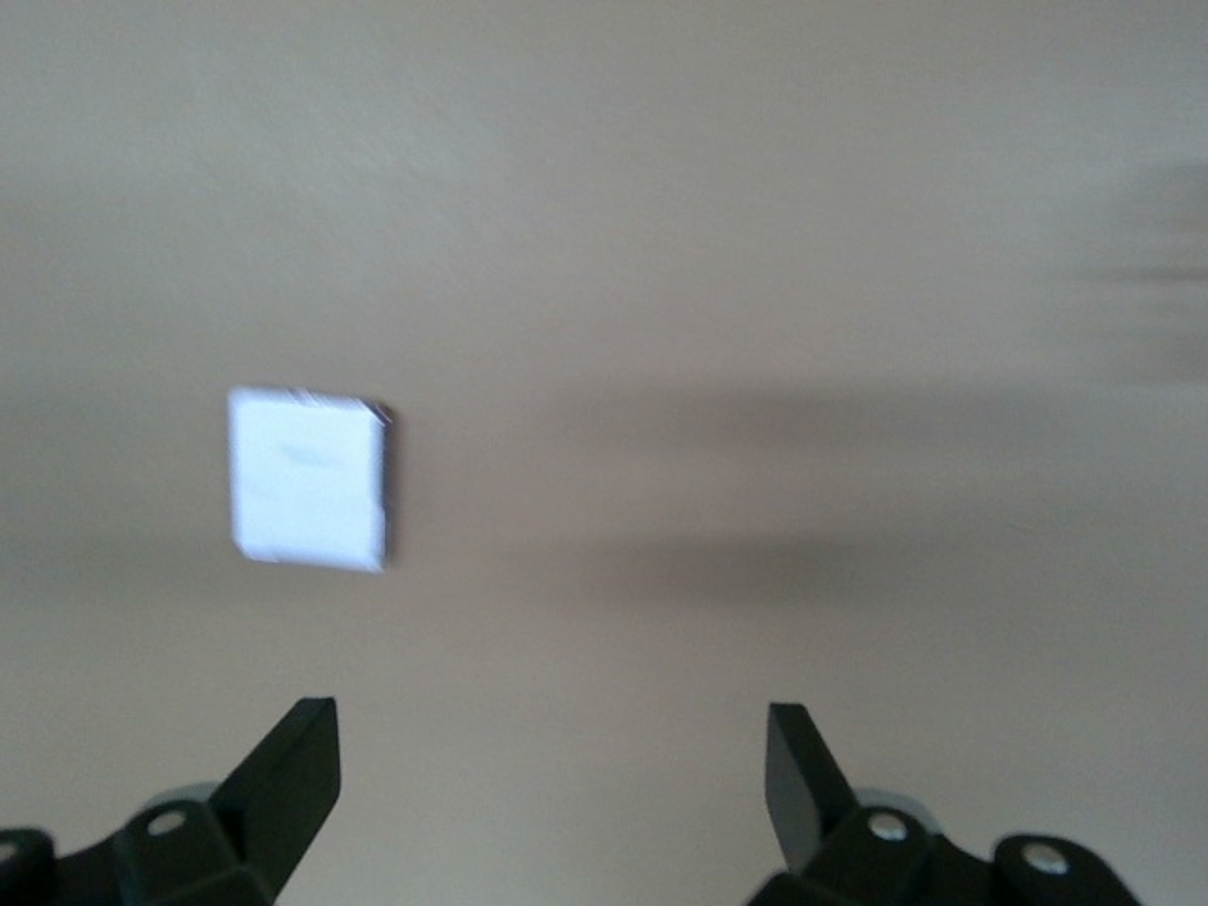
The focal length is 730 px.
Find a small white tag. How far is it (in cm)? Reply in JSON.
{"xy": [308, 452], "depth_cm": 37.1}
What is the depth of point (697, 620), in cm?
39.4
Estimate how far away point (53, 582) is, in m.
0.399
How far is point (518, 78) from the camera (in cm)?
33.6
